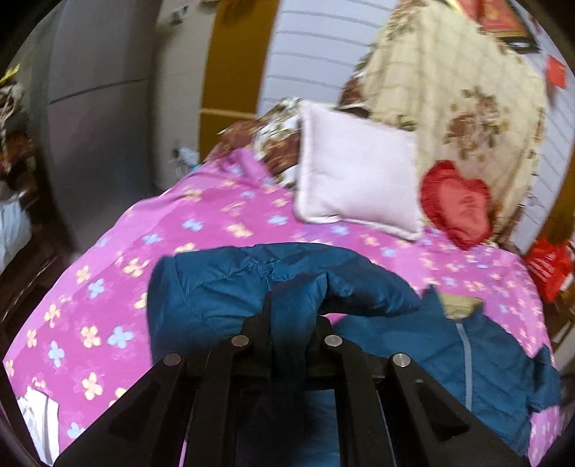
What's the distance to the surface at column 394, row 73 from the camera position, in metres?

~0.524 m

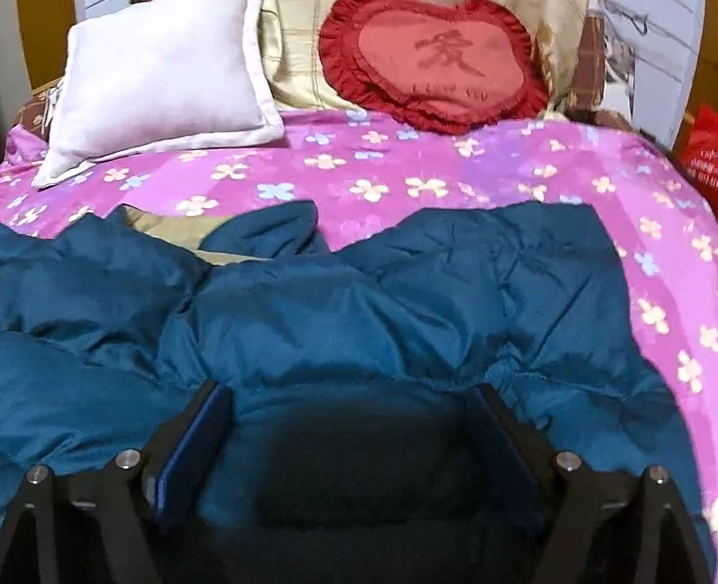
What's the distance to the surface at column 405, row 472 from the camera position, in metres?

~0.088 m

